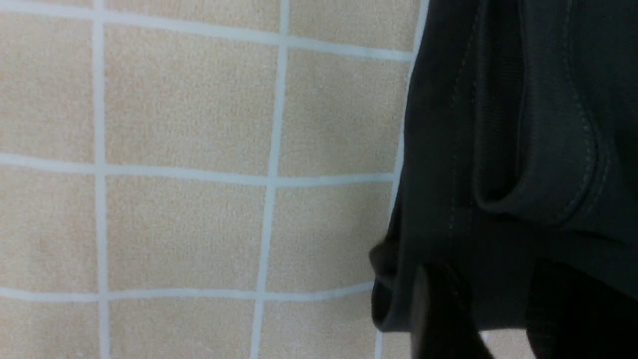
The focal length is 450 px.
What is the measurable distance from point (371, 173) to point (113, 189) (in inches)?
3.15

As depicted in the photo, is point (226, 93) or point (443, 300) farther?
point (226, 93)

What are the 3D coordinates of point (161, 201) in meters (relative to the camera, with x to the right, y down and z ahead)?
(-0.048, 0.005, 0.137)

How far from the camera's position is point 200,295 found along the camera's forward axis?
14.9 centimetres

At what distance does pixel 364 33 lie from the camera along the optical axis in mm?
136

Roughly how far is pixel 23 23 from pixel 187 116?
0.046m

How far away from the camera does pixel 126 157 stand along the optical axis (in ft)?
0.430

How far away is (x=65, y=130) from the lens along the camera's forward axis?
125 mm

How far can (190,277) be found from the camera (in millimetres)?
147

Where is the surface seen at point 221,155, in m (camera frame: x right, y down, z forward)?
(-0.030, -0.009, 0.137)

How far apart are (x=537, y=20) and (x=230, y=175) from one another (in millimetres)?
105

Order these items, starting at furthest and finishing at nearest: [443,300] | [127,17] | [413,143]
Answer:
[413,143], [127,17], [443,300]

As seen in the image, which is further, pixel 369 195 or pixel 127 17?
pixel 369 195

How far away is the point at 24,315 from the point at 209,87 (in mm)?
90

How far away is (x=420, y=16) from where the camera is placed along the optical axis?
0.456 ft

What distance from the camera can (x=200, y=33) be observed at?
125 mm

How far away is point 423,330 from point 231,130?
0.260ft

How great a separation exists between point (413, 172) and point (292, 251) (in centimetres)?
4.8

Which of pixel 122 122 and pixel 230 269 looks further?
pixel 230 269

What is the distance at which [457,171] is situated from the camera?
148 mm

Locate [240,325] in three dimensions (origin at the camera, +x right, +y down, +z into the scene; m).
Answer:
(-0.027, 0.048, 0.156)

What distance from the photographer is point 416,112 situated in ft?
0.466

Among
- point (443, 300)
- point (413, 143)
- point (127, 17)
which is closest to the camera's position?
point (443, 300)
